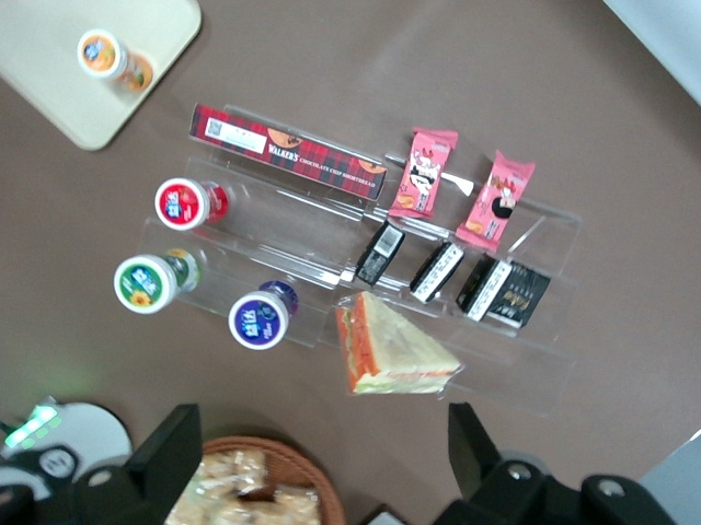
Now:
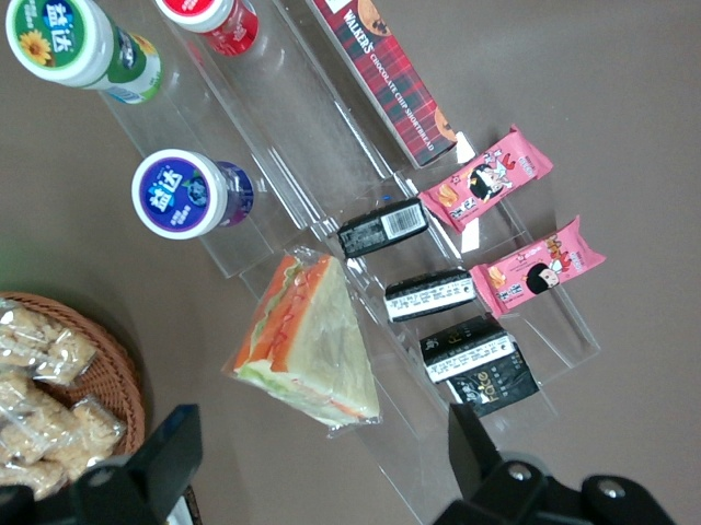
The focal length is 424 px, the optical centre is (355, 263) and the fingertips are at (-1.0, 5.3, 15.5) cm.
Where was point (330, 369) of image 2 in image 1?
[406, 355]
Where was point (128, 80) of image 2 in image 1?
[186, 278]
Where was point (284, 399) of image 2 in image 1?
[392, 390]
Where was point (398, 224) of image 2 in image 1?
[386, 245]
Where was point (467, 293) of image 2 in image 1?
[457, 254]
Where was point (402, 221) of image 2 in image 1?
[387, 241]
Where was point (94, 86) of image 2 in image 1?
[174, 296]
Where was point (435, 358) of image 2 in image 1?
[468, 305]
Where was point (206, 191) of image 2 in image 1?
[272, 309]
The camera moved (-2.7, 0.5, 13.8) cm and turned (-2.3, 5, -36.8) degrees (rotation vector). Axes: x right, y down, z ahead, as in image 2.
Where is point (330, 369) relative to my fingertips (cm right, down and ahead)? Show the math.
Same point in image 1: (406, 355)
Lens distortion: small
With the camera's turn undone = (406, 355) rotated by (2.3, -5, 36.8) degrees = (312, 339)
Parallax in y = 339 − 369 = -30 px
Pixels from centre = 339 − 263 = 76 px
Depth = (focal length × move down − pixels from centre × move ahead) ÷ parallax = (424 × 0.5 − 76 × 13.8) ÷ (-30) = (212 − 1048.8) ÷ (-30) = -836.8 ÷ (-30) = 27.9 cm
Right of the camera = (x − centre x) × depth ÷ focal length = (330 − 355) × 27.9 ÷ 424 = -1.6 cm
Down from the camera = (y − centre y) × depth ÷ focal length = (369 − 263) × 27.9 ÷ 424 = 7.0 cm
From the fingertips = (right, down, depth) − fingertips = (-1.6, 7.0, 27.9) − (-1.0, 5.3, 15.5) = (-0.6, 1.7, 12.4) cm
Between the fingers? no
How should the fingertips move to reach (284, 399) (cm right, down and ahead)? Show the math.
Same point in image 1: (392, 390)
Lens distortion: small
With the camera's turn undone = (392, 390) rotated by (2.3, -5, 36.8) degrees = (280, 359)
Parallax in y = 359 − 399 = -40 px
Pixels from centre = 359 − 263 = 96 px
Depth = (focal length × move down − pixels from centre × move ahead) ÷ parallax = (424 × 0.5 − 96 × 13.8) ÷ (-40) = (212 − 1324.8) ÷ (-40) = -1112.8 ÷ (-40) = 27.8 cm
Right of the camera = (x − centre x) × depth ÷ focal length = (284 − 355) × 27.8 ÷ 424 = -4.7 cm
Down from the camera = (y − centre y) × depth ÷ focal length = (399 − 263) × 27.8 ÷ 424 = 8.9 cm
From the fingertips = (right, down, depth) − fingertips = (-4.7, 8.9, 27.8) − (-1.0, 5.3, 15.5) = (-3.7, 3.6, 12.3) cm
Between the fingers? no
